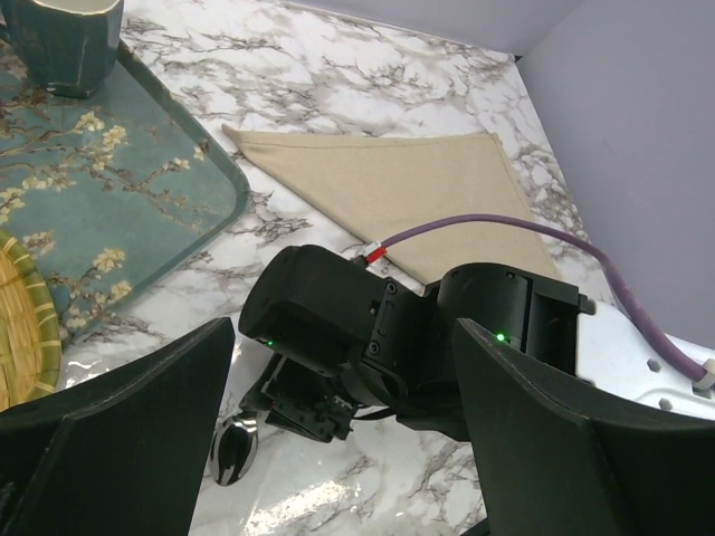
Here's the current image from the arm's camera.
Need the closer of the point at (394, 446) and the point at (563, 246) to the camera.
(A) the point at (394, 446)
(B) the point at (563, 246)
(A) the point at (394, 446)

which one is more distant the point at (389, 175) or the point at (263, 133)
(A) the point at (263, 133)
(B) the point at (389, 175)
(B) the point at (389, 175)

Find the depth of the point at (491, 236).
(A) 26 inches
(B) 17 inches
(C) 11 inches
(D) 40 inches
(A) 26 inches

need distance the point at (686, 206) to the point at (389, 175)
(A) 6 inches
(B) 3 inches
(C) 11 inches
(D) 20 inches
(D) 20 inches

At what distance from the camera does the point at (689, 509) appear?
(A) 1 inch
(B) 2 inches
(B) 2 inches

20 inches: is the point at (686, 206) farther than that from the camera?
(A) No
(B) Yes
(B) Yes

